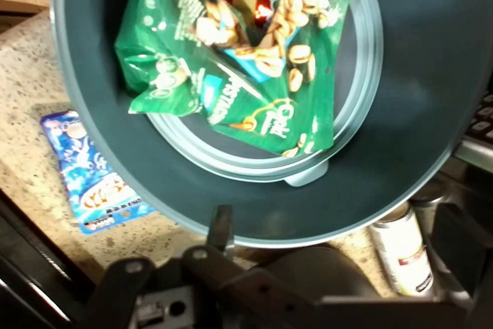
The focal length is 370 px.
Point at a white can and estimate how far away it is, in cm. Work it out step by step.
Location: (404, 252)
Edge pixels: (380, 260), (424, 245)
Apparent size = √((424 − 380)² + (260 − 245)²) = 46 px
Real size ≈ 5.8 cm
Distance from the camera = focal length × real size / apparent size = 370 × 5.8 / 46 = 46.7 cm
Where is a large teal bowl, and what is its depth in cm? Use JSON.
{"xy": [426, 100], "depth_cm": 30.5}
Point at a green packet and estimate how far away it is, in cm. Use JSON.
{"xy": [255, 110], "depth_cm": 27.0}
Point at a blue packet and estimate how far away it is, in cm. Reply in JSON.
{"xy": [93, 176], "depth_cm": 34.1}
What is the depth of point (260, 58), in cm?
25.2
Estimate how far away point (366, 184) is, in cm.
32.0
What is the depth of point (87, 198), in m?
0.348
